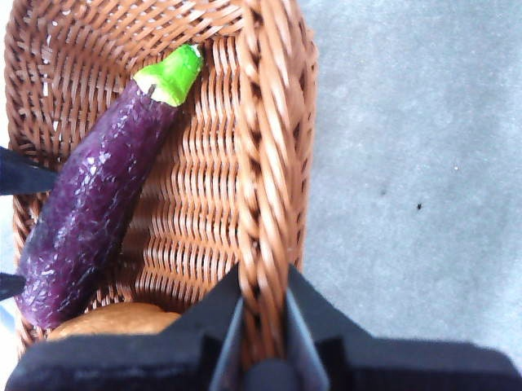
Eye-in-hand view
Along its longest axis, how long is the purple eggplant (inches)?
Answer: 6.0 in
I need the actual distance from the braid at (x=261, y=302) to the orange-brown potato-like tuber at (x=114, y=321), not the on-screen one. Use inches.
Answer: 4.2 in
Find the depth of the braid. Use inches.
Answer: 3.9 in
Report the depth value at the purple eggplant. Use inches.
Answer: 7.3 in
